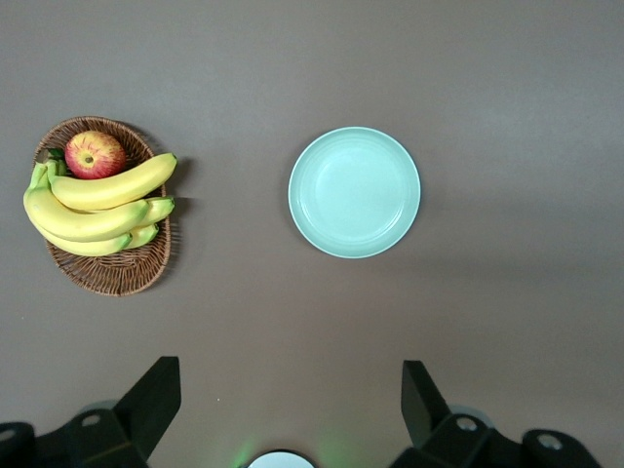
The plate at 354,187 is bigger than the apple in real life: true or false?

true

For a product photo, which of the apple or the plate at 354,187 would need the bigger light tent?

the plate

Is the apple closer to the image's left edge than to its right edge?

yes

